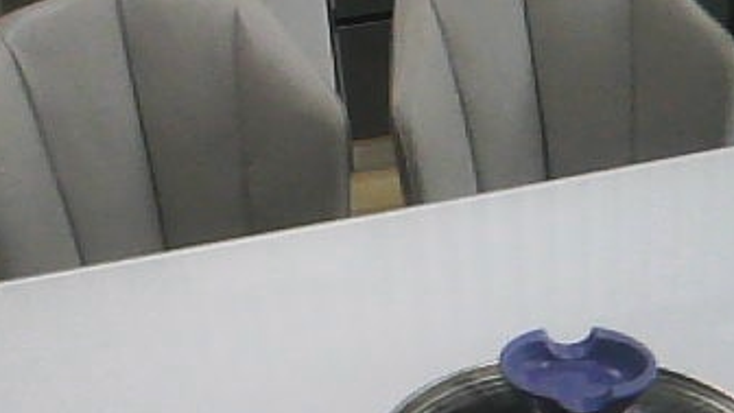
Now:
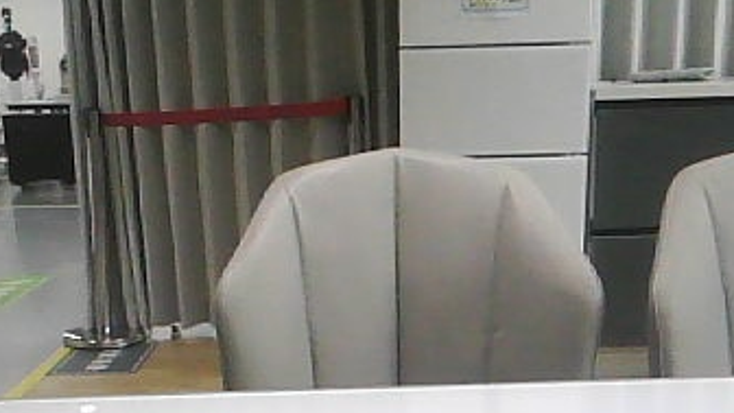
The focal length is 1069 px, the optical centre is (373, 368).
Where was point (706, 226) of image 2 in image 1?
[436, 33]
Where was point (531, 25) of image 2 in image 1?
out of view
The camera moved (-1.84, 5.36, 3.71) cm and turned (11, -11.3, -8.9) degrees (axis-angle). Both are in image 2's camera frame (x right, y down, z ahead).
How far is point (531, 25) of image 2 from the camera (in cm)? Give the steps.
Same point in image 1: out of view, so can't triangulate
Depth ≈ 313.7 cm
